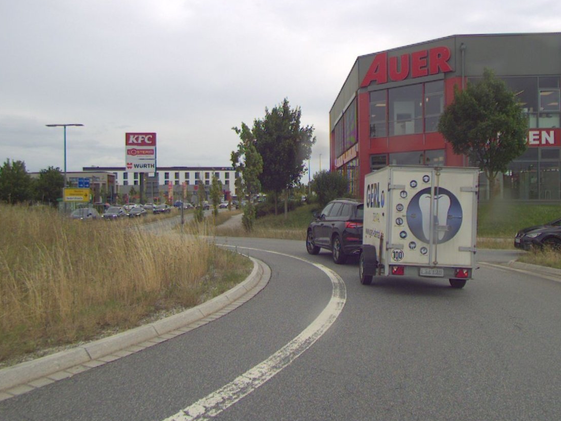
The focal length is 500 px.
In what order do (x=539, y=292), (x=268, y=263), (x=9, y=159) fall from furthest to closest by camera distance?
(x=9, y=159), (x=268, y=263), (x=539, y=292)

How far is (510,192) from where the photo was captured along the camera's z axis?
1469 inches

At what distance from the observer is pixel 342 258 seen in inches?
492

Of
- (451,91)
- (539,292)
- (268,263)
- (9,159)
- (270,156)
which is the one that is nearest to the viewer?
(539,292)

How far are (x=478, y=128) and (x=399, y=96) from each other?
16409 mm

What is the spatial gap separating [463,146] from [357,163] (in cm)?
1170

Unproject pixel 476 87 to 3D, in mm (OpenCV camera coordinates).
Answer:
(10318, -6269, 26768)

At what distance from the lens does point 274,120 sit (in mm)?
35400

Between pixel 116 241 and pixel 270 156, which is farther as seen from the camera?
pixel 270 156

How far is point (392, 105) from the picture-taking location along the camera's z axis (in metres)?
38.4

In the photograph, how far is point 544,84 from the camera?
33511 millimetres

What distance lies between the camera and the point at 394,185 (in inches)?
315

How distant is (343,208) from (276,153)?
21.6 meters

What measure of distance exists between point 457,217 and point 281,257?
19.4ft

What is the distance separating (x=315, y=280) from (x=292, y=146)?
25242 millimetres

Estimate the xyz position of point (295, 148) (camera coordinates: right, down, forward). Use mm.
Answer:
(979, -4094, 34163)

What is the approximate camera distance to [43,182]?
64452 millimetres

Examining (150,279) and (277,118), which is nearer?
(150,279)

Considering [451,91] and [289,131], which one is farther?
[289,131]

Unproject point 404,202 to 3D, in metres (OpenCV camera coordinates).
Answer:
(1.97, -0.12, 8.03)

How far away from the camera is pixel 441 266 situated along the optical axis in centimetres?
799

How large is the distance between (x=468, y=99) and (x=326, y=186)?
13210mm

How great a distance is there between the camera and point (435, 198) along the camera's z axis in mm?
8013
